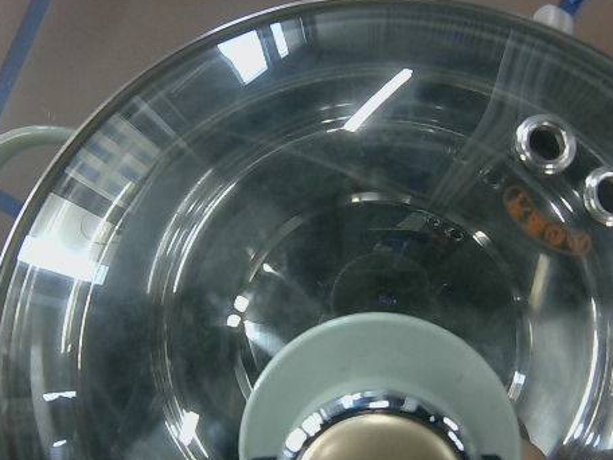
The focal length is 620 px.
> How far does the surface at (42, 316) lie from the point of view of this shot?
The depth of the surface at (42, 316) is 20.3cm.
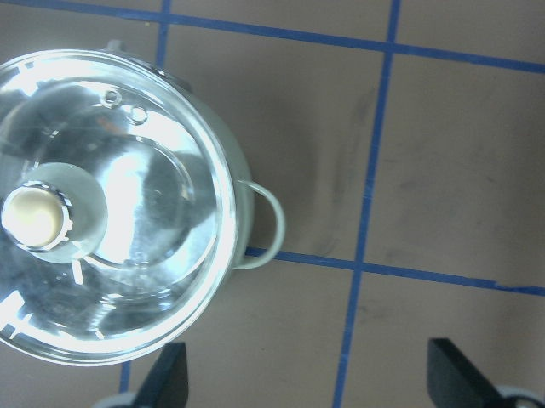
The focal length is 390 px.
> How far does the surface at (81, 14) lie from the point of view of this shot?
The depth of the surface at (81, 14) is 41.9cm.
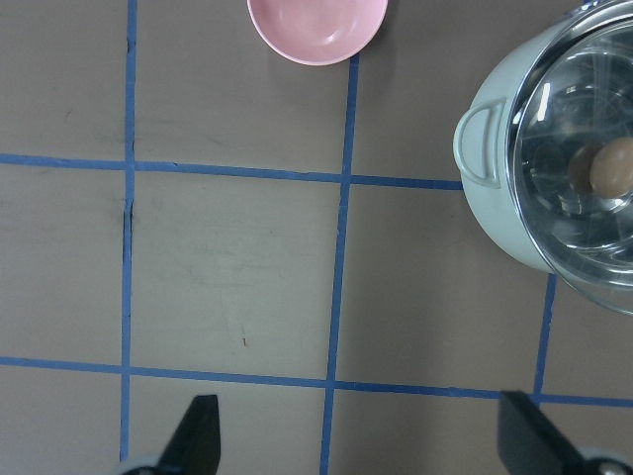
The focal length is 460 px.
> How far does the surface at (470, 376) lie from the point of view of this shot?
The depth of the surface at (470, 376) is 52.5cm.
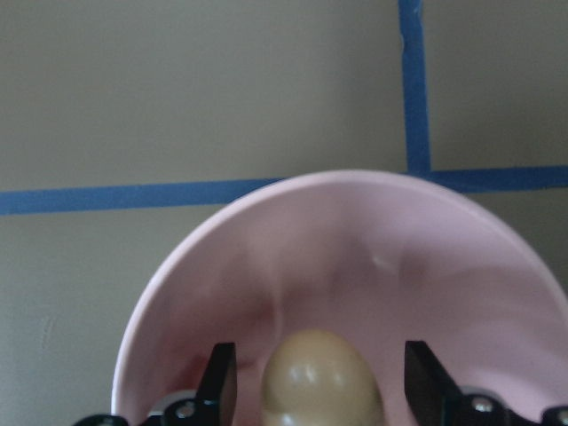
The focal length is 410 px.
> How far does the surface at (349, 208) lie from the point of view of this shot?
The depth of the surface at (349, 208) is 15.8cm.
